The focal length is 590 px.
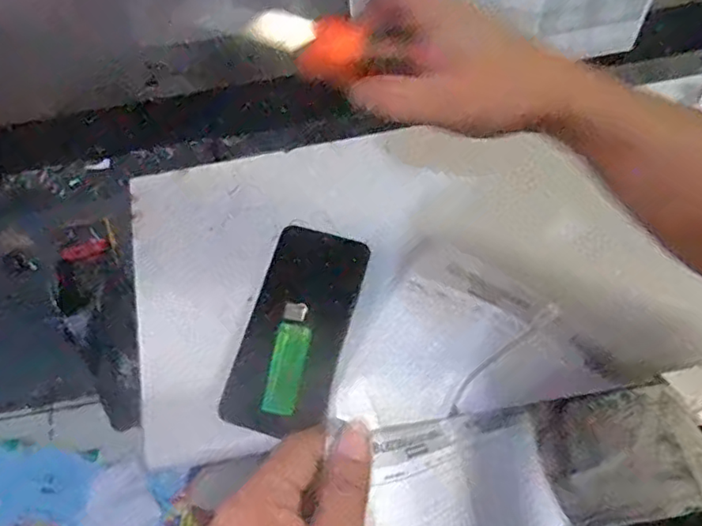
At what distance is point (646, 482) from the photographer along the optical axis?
1.556 ft

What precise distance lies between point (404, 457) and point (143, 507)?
0.892 m

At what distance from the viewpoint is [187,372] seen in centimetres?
45.6

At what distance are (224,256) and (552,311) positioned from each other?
0.263 meters

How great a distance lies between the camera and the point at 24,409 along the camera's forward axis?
3.485ft

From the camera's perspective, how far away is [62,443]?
1.035 metres

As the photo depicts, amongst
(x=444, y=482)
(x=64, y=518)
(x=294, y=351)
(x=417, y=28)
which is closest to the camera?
(x=417, y=28)

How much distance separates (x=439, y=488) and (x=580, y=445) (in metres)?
0.223

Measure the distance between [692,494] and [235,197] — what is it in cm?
43.4

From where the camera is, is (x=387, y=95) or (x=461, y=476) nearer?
(x=387, y=95)

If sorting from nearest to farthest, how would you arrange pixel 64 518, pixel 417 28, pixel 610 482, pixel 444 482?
pixel 417 28
pixel 444 482
pixel 610 482
pixel 64 518

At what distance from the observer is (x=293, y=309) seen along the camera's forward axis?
17.57 inches

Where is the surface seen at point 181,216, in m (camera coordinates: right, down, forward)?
(-0.145, -0.039, 0.504)

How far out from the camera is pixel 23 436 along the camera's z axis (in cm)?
103.4

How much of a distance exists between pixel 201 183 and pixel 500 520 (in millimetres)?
357

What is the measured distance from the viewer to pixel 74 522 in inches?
39.85

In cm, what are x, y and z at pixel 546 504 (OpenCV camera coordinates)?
(15.9, 19.6, 48.0)

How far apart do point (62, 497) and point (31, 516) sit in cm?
7.0

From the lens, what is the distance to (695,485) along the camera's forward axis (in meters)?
0.460

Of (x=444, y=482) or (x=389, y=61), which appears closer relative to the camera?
(x=389, y=61)

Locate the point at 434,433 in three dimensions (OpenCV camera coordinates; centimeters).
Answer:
(5.1, 10.5, 36.4)

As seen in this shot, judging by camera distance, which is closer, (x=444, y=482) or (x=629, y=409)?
(x=444, y=482)

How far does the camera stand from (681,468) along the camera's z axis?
47.0 centimetres
